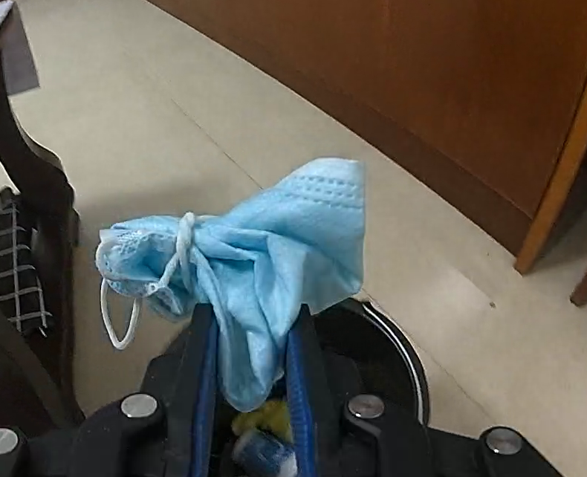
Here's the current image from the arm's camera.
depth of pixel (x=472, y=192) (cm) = 79.6
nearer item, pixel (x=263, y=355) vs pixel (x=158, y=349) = pixel (x=263, y=355)
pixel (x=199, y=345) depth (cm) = 9.8
